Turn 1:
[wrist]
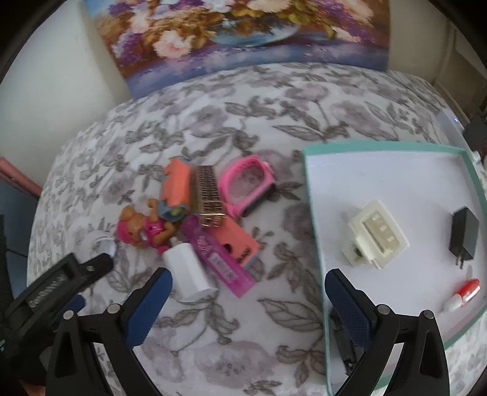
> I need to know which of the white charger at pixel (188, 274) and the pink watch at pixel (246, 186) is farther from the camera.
The pink watch.
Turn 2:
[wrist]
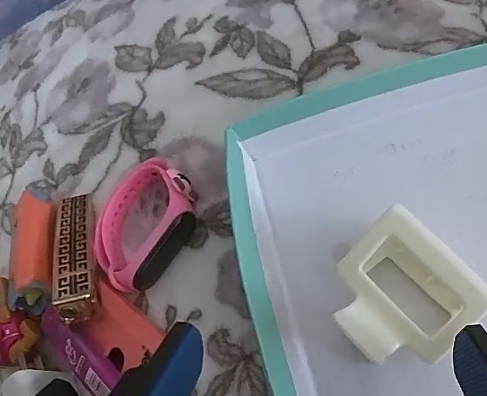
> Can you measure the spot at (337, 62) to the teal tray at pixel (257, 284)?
5.1 in.
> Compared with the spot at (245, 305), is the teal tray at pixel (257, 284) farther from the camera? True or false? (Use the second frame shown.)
False.
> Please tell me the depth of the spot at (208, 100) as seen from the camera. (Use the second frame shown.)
9.0 in.
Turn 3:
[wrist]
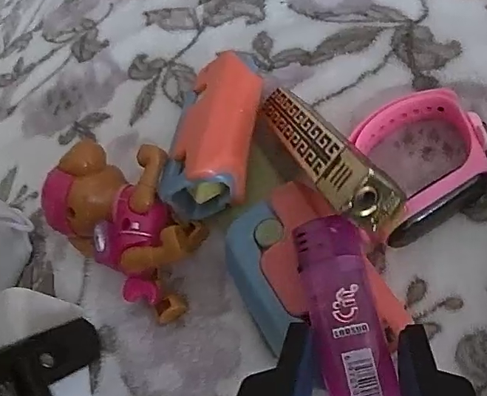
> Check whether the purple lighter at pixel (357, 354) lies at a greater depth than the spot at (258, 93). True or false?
False.
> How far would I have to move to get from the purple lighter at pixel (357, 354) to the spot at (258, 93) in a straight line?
4.3 in.
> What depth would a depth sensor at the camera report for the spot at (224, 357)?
6.3 in.
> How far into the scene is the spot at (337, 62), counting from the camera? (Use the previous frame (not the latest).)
8.2 in.
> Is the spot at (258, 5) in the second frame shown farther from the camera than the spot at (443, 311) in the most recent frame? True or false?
True.
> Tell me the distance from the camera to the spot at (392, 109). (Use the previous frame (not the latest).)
7.1 in.
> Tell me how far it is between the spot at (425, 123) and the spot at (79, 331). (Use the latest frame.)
6.4 in.
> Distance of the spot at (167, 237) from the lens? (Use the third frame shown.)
6.3 in.
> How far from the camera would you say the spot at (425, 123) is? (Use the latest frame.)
6.8 in.
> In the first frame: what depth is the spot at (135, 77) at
11.3 in.
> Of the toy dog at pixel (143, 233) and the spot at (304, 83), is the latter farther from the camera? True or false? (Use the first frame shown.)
True.
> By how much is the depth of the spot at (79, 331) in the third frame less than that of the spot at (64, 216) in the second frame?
1.6 in.
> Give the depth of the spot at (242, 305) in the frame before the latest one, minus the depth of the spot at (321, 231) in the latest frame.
1.7 in.
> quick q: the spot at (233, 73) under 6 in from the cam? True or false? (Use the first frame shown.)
False.
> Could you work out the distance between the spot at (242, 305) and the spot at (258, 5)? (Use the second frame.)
7.6 in.
